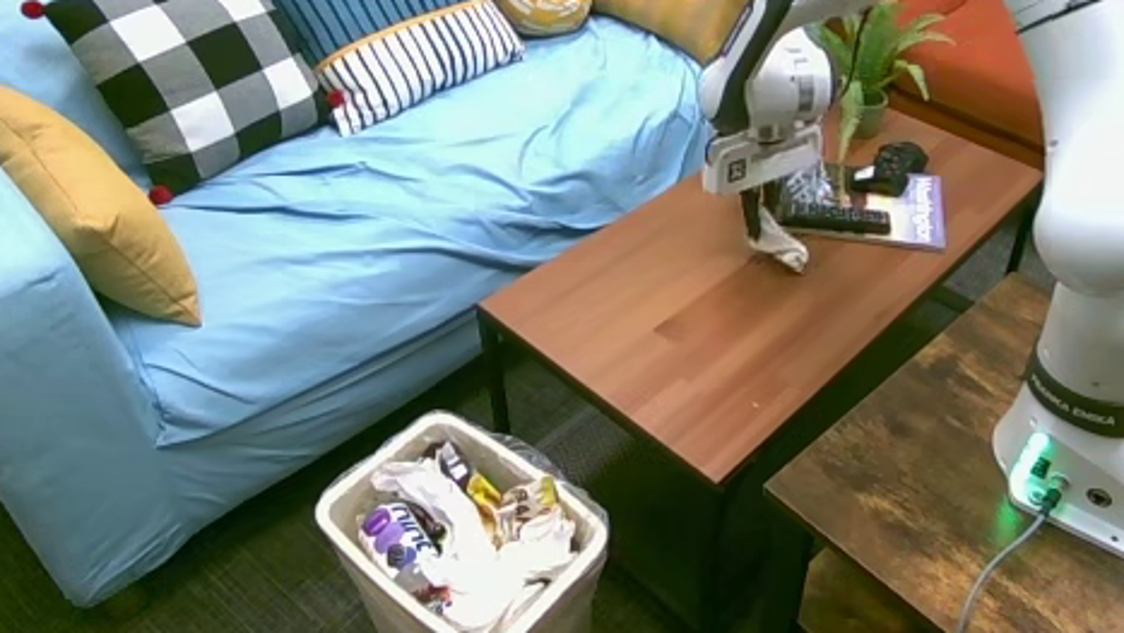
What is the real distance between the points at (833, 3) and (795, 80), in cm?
16.3
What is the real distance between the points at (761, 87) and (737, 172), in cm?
19.7
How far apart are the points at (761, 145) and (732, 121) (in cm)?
16.8
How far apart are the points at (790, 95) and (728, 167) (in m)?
0.173
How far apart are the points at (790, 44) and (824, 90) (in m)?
0.074
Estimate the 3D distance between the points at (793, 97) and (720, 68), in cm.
9.7
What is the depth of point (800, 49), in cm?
121.3
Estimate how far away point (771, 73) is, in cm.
117.9
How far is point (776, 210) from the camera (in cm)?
142.0
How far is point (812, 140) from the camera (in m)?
1.397
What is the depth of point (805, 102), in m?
1.198
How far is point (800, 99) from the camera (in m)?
1.194
